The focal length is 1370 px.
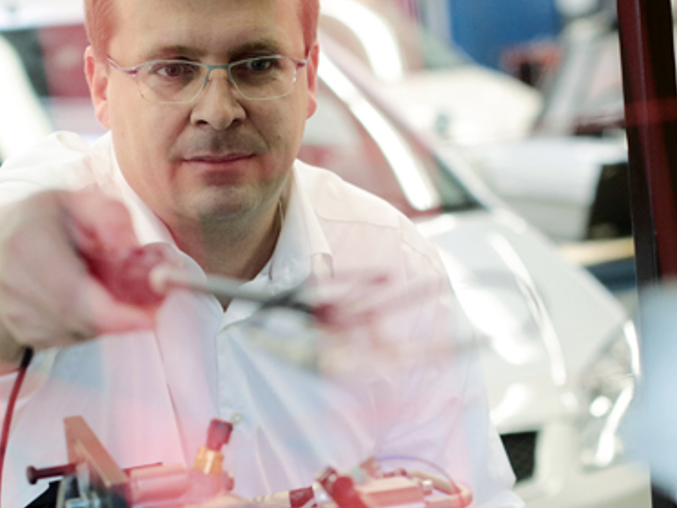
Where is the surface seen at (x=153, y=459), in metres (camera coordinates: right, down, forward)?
(-0.13, 0.14, 0.93)

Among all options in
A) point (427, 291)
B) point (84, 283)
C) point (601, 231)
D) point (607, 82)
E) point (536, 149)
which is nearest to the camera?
point (84, 283)

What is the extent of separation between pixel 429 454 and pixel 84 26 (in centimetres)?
42

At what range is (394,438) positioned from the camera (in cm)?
104

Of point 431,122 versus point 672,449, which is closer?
point 672,449

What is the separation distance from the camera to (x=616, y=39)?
3.92ft

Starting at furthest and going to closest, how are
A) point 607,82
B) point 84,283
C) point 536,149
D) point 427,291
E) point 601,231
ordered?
1. point 536,149
2. point 601,231
3. point 607,82
4. point 427,291
5. point 84,283

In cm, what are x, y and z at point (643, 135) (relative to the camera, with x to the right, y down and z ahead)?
(25, -10, 113)

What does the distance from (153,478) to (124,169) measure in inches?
8.2

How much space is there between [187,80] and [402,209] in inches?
17.1

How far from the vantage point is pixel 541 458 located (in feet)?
4.85

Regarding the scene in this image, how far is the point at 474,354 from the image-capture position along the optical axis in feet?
3.69

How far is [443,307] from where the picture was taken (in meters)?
1.08

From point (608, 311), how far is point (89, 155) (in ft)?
3.20

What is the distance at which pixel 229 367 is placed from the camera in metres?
0.95

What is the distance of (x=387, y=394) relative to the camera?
104 cm

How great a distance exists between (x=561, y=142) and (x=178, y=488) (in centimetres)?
188

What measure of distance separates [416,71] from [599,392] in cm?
94

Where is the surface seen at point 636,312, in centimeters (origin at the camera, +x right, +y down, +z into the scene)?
(27, 5, 124)

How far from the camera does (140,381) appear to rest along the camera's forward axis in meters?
0.94

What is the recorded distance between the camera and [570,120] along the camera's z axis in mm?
2571

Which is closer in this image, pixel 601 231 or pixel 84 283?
pixel 84 283

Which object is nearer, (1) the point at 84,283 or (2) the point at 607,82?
(1) the point at 84,283
